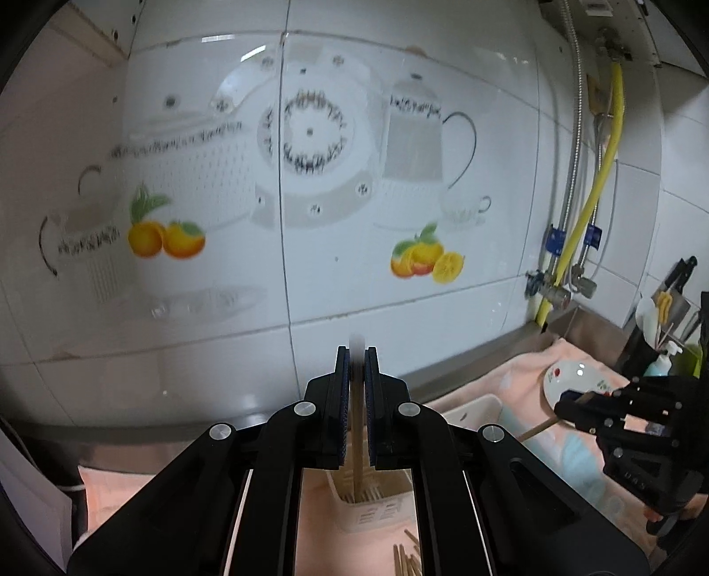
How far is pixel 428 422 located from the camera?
7.2 cm

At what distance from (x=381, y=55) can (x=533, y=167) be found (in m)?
0.248

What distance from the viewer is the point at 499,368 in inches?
15.41

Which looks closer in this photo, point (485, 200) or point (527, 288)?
point (485, 200)

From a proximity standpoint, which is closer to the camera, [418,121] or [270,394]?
[418,121]

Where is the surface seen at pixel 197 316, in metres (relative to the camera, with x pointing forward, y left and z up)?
(0.198, 0.132, -0.024)

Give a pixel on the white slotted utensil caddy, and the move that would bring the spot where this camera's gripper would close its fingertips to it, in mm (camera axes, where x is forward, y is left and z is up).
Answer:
(372, 510), offset (47, -14, -158)

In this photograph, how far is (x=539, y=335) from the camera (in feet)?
1.414

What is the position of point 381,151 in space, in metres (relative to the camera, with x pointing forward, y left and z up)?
(0.204, -0.020, 0.110)

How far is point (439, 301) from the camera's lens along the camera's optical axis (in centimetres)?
30.5

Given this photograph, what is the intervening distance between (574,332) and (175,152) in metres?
0.788

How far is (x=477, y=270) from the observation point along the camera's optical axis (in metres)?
0.311

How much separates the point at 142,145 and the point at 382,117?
185 millimetres

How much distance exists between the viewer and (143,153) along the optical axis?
0.426 feet

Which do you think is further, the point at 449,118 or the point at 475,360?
the point at 475,360

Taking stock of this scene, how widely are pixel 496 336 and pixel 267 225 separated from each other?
0.382 metres

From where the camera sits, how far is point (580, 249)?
382 mm

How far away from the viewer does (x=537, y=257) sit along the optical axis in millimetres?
365

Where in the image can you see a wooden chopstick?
(357,461)
